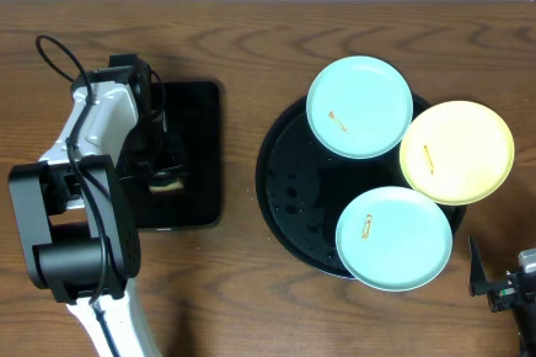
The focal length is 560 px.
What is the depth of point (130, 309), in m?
0.607
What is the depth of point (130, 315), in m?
0.607
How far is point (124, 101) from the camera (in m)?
0.667
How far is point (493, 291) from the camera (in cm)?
69.5
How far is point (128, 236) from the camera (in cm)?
55.9
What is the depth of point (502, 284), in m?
0.695
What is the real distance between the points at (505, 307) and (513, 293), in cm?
4.7
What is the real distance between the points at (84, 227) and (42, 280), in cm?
6.2
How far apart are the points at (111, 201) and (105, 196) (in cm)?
0.7
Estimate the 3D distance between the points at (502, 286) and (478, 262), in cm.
4.3
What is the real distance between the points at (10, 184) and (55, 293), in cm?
11.4
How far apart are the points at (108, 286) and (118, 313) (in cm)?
4.4
